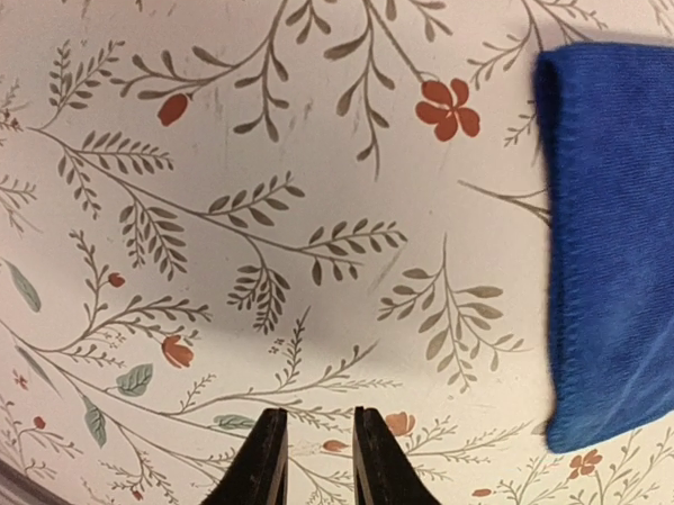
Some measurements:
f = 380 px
| planar TCP move to the blue towel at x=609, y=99 | right: 8.6 centimetres; up: 8.5 centimetres |
| gripper advance to level with the blue towel | 3.4 centimetres |
